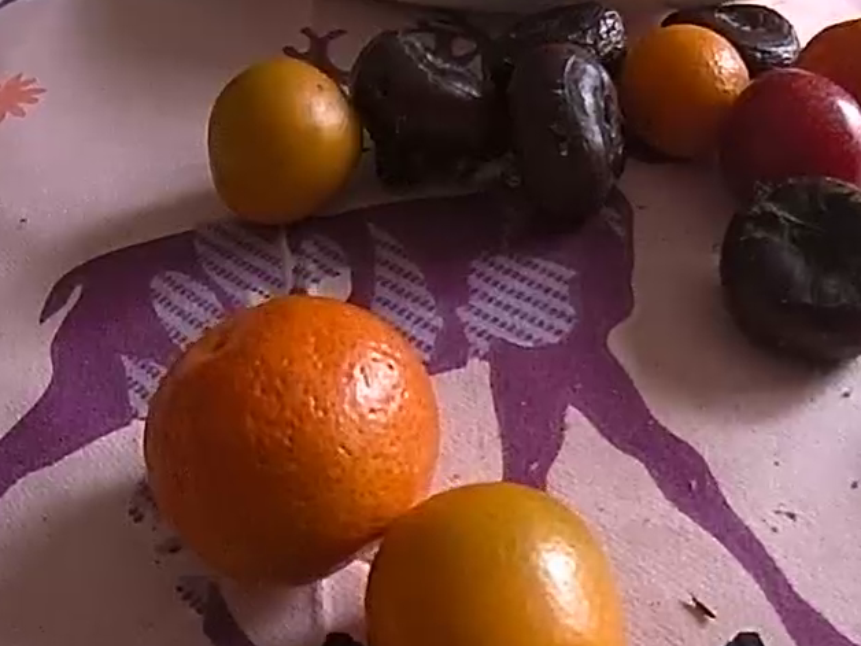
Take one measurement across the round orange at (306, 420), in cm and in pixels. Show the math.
Actual span ≈ 4.4 cm
Edges: (178, 535), (402, 335)
Span in the image = √((402 − 178)² + (535 − 335)²) = 300 px
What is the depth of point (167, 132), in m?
0.21
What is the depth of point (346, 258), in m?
0.18
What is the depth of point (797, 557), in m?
0.14
